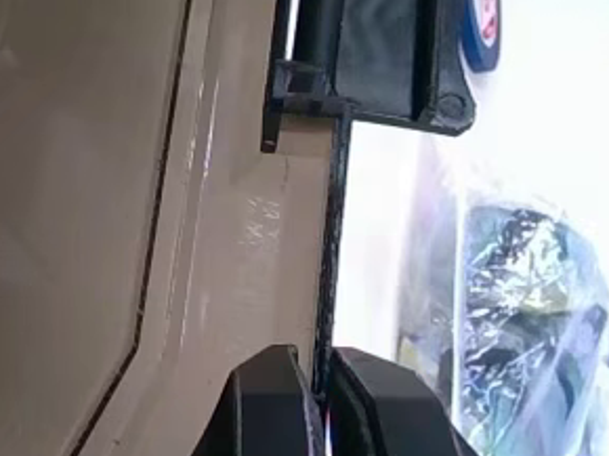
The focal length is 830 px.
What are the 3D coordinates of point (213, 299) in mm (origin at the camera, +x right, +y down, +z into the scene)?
(-13, 10, 116)

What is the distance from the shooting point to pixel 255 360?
0.09m

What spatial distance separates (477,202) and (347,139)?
1.156ft

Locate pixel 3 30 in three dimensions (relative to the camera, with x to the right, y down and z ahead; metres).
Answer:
(-0.049, -0.032, 0.133)

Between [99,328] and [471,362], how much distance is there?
33.2 centimetres

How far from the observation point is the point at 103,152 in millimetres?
127

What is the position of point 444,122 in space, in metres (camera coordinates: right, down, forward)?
(0.021, -0.016, 0.134)

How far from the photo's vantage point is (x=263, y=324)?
112 mm

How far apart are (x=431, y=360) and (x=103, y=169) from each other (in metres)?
0.30

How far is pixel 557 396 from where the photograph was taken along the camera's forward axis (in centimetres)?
48.4

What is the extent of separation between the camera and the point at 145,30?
134 mm

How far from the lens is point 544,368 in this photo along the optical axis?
0.48 metres

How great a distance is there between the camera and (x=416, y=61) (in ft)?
0.41

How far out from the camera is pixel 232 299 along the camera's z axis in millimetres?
115

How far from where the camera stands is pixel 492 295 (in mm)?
450
